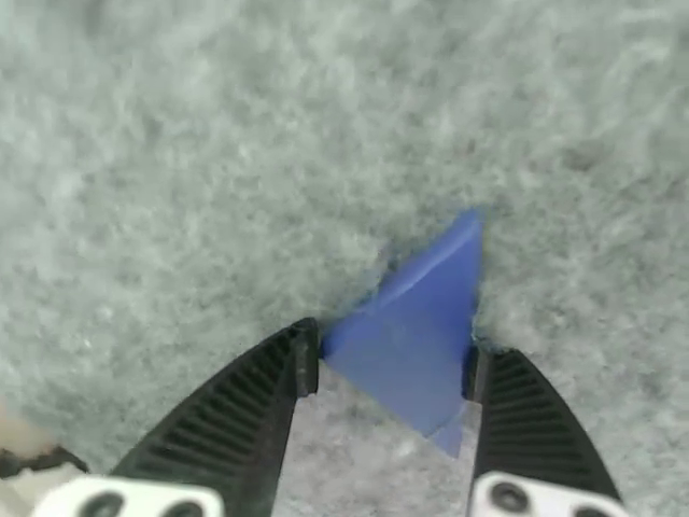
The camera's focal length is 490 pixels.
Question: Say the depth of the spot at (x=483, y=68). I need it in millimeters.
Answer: 91 mm.

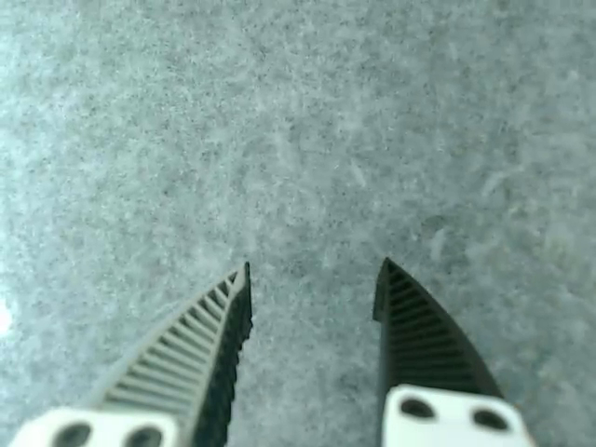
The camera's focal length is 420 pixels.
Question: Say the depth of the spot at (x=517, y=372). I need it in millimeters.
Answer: 151 mm.

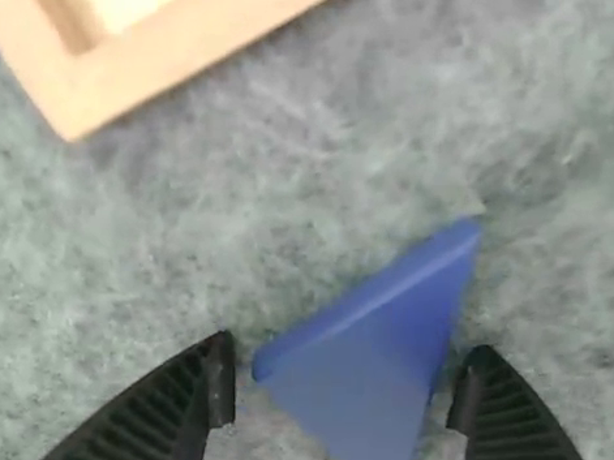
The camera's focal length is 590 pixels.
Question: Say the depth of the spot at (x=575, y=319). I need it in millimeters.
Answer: 115 mm.

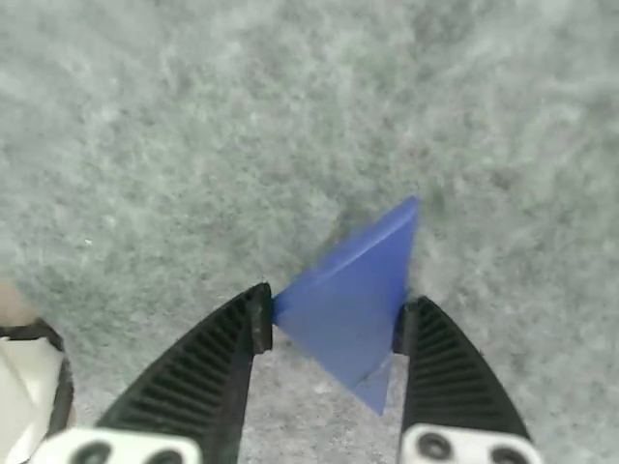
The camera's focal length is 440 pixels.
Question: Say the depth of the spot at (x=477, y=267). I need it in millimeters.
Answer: 132 mm.

